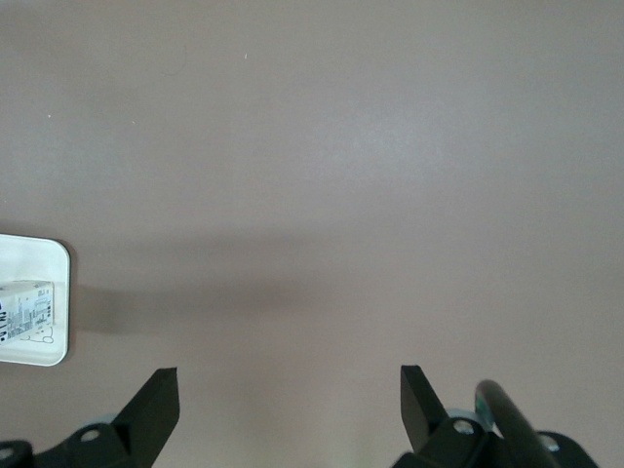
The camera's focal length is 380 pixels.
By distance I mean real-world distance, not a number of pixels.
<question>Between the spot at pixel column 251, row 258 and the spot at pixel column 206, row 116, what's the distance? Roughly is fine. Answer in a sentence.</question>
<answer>The segment joining the spot at pixel column 251, row 258 and the spot at pixel column 206, row 116 has a length of 23 cm.</answer>
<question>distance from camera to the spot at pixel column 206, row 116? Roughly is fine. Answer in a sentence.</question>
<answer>Along the camera's viewing axis, the spot at pixel column 206, row 116 is 58 cm out.</answer>
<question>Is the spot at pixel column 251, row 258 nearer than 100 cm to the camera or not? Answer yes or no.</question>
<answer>Yes</answer>
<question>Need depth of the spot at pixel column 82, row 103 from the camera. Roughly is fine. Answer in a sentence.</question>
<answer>Looking through the camera, the spot at pixel column 82, row 103 is about 58 cm away.</answer>
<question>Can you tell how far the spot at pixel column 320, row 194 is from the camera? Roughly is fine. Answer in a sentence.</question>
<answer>Measured from the camera, the spot at pixel column 320, row 194 is 59 cm away.</answer>
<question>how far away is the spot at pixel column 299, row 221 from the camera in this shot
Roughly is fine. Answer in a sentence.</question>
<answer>Looking through the camera, the spot at pixel column 299, row 221 is about 60 cm away.</answer>
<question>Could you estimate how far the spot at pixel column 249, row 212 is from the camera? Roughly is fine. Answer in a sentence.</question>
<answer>From the viewpoint of this photo, the spot at pixel column 249, row 212 is 60 cm away.</answer>
